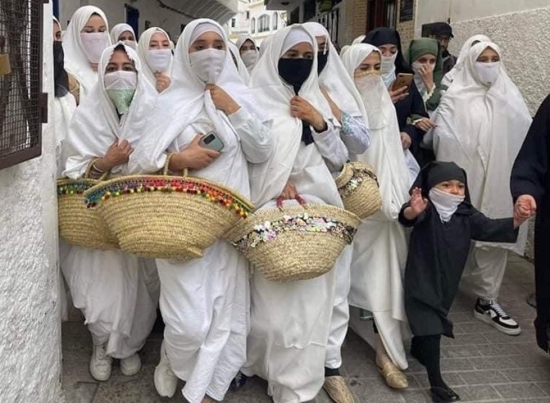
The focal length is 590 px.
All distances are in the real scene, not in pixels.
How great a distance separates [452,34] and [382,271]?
169 inches

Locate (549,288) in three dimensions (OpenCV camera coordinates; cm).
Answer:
(151, 48, 325)

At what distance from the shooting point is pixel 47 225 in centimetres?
258

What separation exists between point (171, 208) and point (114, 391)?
125 cm

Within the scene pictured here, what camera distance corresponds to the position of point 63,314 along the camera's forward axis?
10.6 ft

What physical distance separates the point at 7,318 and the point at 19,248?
0.27 meters

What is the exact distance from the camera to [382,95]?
3236 millimetres

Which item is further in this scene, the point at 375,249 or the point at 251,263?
the point at 375,249

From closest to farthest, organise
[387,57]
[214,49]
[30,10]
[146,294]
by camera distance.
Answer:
1. [30,10]
2. [214,49]
3. [146,294]
4. [387,57]

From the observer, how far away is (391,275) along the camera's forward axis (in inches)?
126

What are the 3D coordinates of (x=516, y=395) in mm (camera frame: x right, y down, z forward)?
(1262, 1017, 3084)

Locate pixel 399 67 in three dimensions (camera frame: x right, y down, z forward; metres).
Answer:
(0.84, -0.91, 3.99)

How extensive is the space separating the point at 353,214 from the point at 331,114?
0.53 metres

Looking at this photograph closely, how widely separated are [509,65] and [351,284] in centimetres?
342

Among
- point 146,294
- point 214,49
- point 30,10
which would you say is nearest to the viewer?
point 30,10

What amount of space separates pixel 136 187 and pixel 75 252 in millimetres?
869

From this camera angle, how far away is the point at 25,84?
6.99 ft

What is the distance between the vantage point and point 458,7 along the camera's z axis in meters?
6.98

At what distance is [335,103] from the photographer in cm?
298

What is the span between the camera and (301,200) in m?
2.69

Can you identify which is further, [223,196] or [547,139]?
[547,139]

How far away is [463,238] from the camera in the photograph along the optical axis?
3021 millimetres

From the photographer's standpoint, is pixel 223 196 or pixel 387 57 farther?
pixel 387 57
